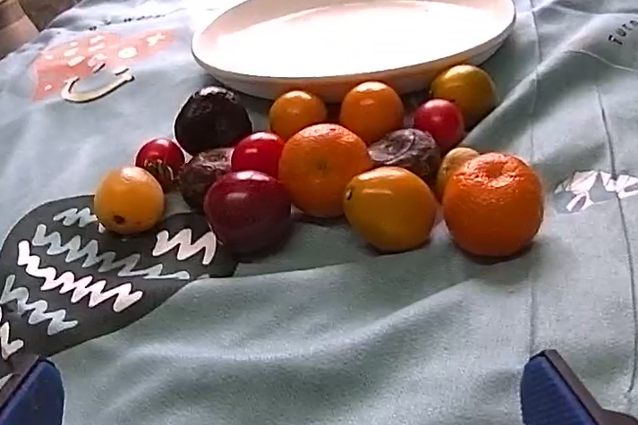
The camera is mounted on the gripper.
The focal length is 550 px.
Prompt: A person stands opposite the camera, facing it. Is 'reach left from the orange seen at x=492, y=204' the right advice for getting the yellow fruit seen at x=388, y=204?
Response: no

Prompt: To stop the orange seen at x=492, y=204 from being pushed sideways into the yellow fruit seen at x=388, y=204, which side of the orange seen at x=492, y=204 should a stopper go on, right or left, as the camera sees it?
Response: left

